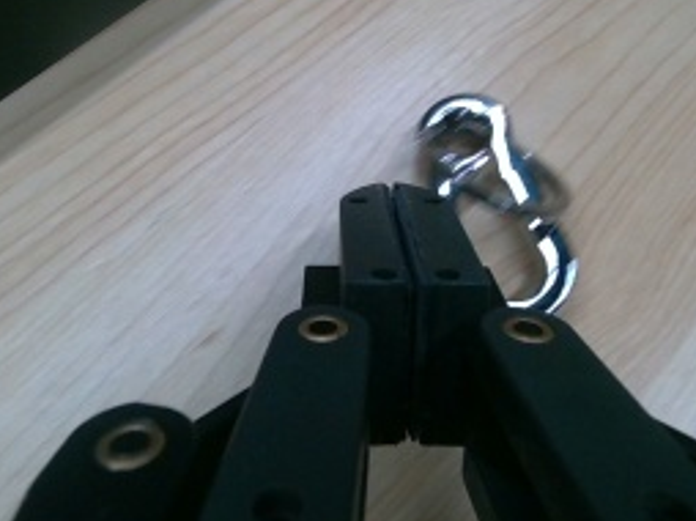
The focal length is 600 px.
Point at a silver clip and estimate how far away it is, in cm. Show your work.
Pixel: (483, 165)
Endpoints: (443, 99), (568, 295)
Apparent size = √((568 − 443)² + (295 − 99)²) = 232 px
Real size ≈ 4.5 cm
Depth = focal length × real size ÷ apparent size = 600 × 4.5 ÷ 232 = 11.6 cm
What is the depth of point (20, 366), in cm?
10.8
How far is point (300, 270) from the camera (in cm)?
11.4
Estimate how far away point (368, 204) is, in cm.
9.3
